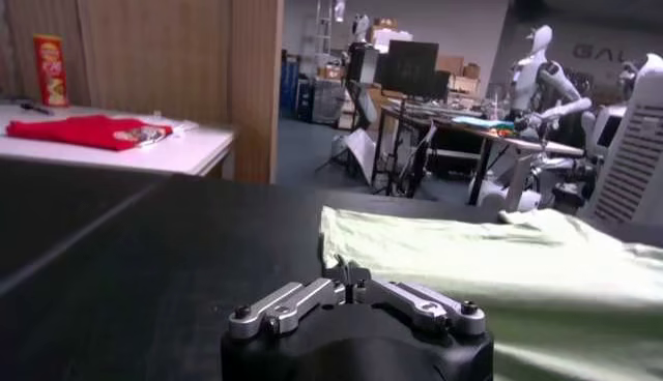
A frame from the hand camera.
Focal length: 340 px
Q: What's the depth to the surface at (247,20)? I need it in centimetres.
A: 112.3
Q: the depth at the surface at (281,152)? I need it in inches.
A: 165.8
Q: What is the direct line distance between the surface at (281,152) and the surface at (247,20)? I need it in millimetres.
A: 3110
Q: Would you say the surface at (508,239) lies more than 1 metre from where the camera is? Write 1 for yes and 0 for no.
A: 0
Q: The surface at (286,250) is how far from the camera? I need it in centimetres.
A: 42.3
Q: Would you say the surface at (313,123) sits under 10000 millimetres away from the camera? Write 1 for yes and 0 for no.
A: 1
